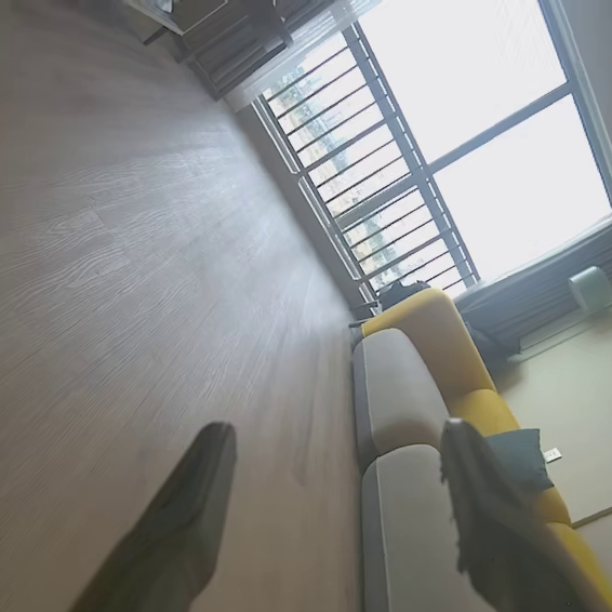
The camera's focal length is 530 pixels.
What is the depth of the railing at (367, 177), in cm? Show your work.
Real size ≈ 84.2 cm
Opposite edges: (314, 206), (419, 151)
Size in pixels = √((419 − 314)² + (206 − 151)²) = 119 px
Depth = focal length × real size ÷ size in pixels = 530 × 84.2 ÷ 119 = 375.0 cm
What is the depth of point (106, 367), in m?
0.961
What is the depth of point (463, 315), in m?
3.992
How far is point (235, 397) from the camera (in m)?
1.391
